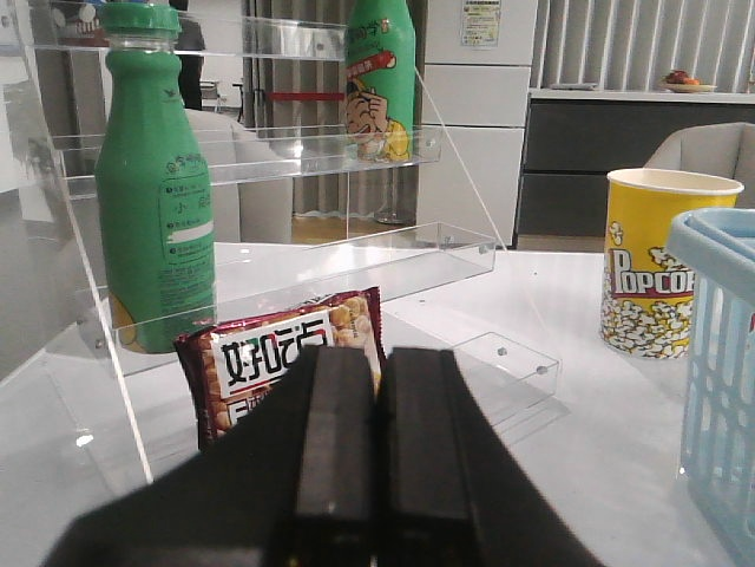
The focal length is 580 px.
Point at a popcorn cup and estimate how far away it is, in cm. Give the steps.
Location: (645, 307)
Edge pixels: (661, 359), (676, 171)
Size in pixels = √((676 − 661)² + (359 − 171)²) = 189 px
True size ≈ 19.7 cm
Depth = focal length × true size ÷ size in pixels = 580 × 19.7 ÷ 189 = 60.5 cm
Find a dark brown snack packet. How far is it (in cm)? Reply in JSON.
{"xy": [234, 359], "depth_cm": 33.7}
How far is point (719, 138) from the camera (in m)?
1.657
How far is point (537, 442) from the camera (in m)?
0.455
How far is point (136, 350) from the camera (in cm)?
35.4
